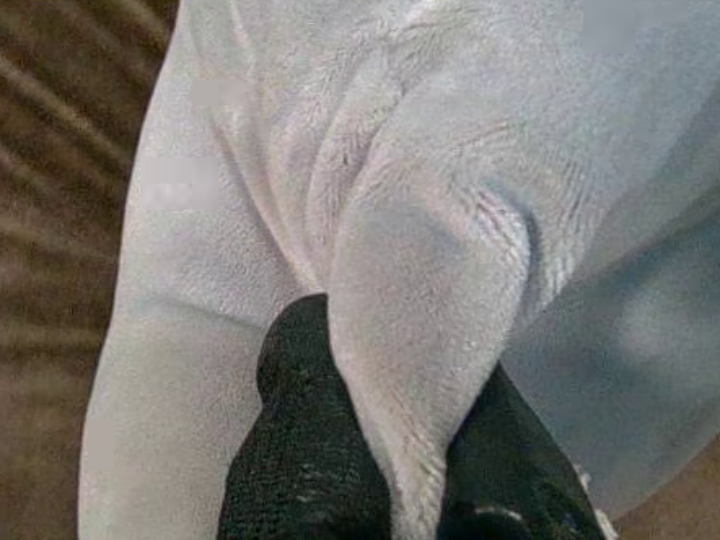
**distance from camera to the spot at (476, 330)?**
about 6.2 centimetres

**Calculate the distance from the spot at (359, 352) to the spot at (300, 449).**
about 1.1 centimetres

**The spot at (300, 449) and the spot at (254, 287): which one is nearer to the camera?**
the spot at (300, 449)

**Taking 3 centimetres as the threshold, is the spot at (359, 352) beyond it from the camera? Reply YES or NO.**
YES

